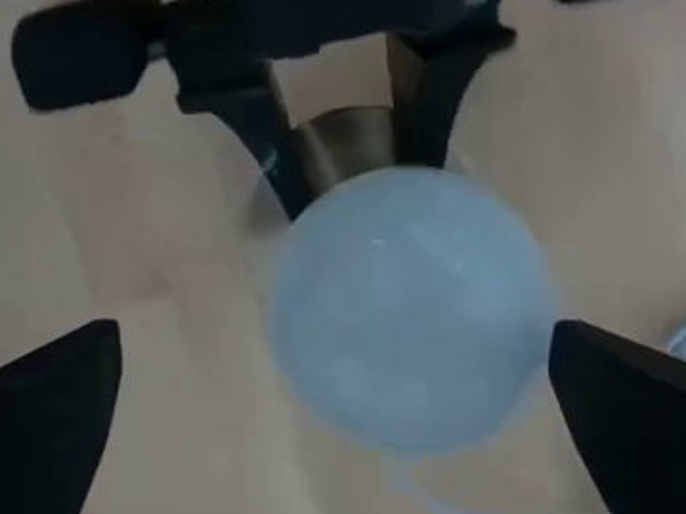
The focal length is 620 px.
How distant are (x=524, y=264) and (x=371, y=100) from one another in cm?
20.9

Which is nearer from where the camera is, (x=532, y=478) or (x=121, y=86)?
(x=121, y=86)

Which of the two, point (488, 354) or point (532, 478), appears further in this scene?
point (532, 478)

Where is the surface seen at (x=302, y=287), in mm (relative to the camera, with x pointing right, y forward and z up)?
(-9, 130, -6)

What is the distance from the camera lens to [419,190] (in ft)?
0.420

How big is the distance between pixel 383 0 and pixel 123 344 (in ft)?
0.864

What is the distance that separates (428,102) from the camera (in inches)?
7.93

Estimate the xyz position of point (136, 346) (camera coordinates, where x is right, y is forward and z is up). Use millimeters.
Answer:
(-113, 333, -49)

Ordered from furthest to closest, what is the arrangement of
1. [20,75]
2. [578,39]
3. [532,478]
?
[532,478] > [578,39] > [20,75]

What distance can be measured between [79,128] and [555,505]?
32.1cm

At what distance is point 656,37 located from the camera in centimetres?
31.2

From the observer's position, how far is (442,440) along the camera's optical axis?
130 mm

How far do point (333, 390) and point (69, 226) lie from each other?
24.8cm

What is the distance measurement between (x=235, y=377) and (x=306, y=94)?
15.5 cm

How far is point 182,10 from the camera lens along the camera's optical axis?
0.179m

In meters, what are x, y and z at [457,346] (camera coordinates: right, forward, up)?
(0.022, 0.124, -0.017)

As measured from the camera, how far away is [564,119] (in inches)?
12.46

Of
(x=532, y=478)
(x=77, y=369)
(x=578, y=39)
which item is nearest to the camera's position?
(x=77, y=369)

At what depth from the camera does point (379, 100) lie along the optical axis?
31.7 centimetres

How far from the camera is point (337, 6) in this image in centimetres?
12.7

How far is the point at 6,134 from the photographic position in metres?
0.319

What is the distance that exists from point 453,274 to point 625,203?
23.3cm

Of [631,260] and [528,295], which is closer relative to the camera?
[528,295]
